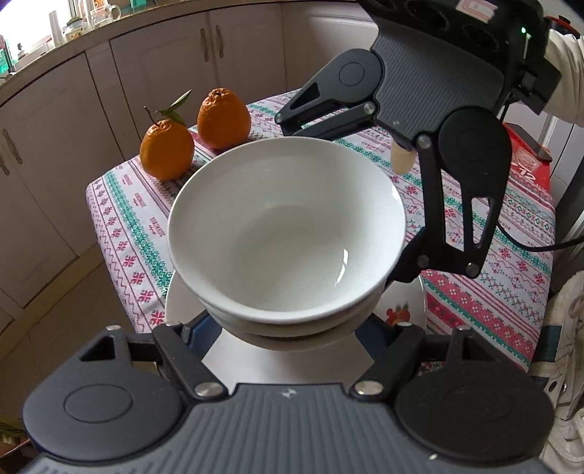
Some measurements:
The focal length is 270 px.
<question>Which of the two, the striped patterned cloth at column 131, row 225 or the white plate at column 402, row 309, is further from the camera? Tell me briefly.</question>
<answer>Looks like the striped patterned cloth.</answer>
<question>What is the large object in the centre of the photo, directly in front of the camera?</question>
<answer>It is a white bowl.</answer>
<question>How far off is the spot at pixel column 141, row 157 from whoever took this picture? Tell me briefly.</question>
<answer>Roughly 12.2 in.</answer>
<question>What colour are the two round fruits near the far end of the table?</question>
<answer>The two round fruits are orange.</answer>
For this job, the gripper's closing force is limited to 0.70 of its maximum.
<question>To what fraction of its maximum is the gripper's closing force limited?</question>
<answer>The gripper's closing force is limited to 0.70 of its maximum.</answer>
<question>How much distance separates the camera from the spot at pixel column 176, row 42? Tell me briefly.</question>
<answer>27.4 in from the camera.</answer>
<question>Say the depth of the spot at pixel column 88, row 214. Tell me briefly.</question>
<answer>32.0 in, roughly.</answer>
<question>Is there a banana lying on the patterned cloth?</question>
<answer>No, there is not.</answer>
